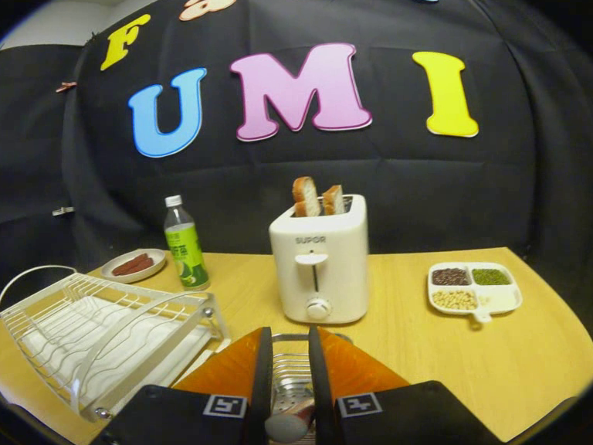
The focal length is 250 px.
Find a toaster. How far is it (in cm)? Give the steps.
Pixel: (318, 242)
Edges: (275, 262), (367, 257)
Size in pixels = sqrt((367 - 275)^2 + (262 - 257)^2) = 92 px
Real size ≈ 11.3 cm
Distance from the camera = focal length * real size / size in pixels = 250 * 11.3 / 92 = 30.7 cm
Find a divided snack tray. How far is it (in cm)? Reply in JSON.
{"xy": [496, 298], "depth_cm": 27.0}
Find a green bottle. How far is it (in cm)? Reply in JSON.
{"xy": [181, 229], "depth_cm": 42.6}
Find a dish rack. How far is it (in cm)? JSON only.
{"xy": [98, 335], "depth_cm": 29.0}
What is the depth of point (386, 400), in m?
0.061
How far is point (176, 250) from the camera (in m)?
0.430
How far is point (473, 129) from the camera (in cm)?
48.9
